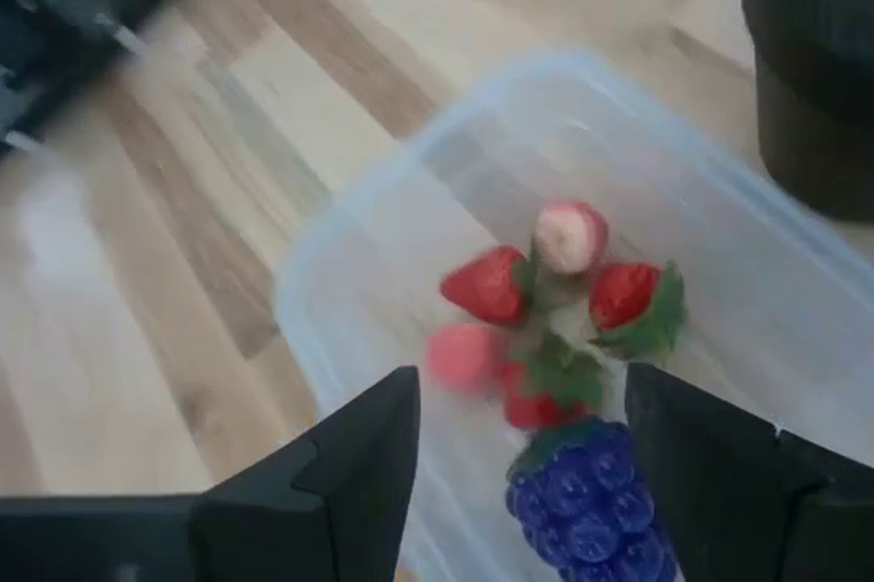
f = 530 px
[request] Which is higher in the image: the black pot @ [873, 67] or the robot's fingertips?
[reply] The black pot @ [873, 67].
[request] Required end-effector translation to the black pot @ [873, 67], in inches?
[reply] 3.2 inches to the right, then 2.5 inches up, then 1.5 inches forward.
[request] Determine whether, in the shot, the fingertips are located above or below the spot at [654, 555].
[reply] Above.
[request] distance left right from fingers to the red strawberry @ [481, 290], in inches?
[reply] 0.3 inches to the left.
